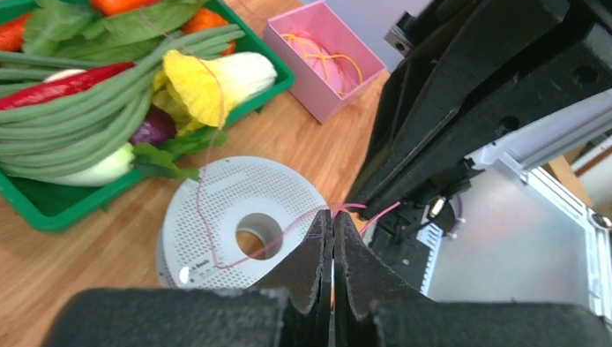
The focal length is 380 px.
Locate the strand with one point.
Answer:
(214, 246)

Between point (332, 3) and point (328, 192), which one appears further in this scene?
point (332, 3)

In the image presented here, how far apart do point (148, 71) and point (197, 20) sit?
0.138m

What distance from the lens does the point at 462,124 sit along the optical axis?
6.00 inches

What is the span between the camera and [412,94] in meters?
0.177

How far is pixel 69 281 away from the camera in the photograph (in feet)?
1.290

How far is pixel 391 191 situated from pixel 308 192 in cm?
30.6

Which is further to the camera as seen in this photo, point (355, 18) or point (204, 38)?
point (355, 18)

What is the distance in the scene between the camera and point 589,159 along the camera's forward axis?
2.051 meters

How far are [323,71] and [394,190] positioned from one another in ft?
1.823

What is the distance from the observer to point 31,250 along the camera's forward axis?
39.3cm

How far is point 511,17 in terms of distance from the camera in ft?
0.391

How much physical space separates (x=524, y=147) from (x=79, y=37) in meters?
0.856

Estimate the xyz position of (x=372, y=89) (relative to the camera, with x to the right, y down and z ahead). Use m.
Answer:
(0.132, -0.165, 0.742)

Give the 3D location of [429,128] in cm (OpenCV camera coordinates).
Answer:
(5.2, -1.9, 15.6)

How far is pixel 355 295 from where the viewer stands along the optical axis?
0.072 m

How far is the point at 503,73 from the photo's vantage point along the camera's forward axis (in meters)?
0.140

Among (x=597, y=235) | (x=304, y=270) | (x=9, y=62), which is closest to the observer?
(x=304, y=270)
